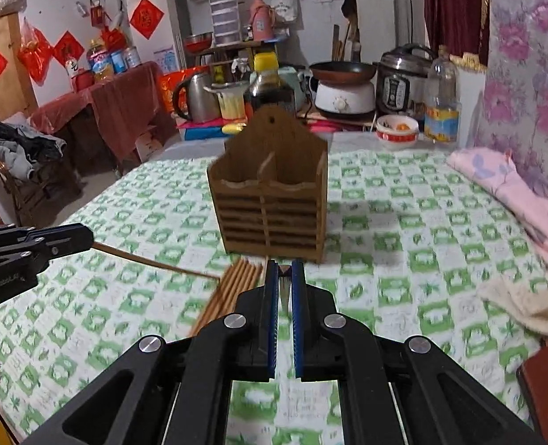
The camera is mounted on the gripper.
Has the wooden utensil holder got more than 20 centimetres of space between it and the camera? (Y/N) Y
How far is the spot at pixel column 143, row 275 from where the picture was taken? The distance from the camera to the spot at pixel column 143, row 275 is 37.0 centimetres.
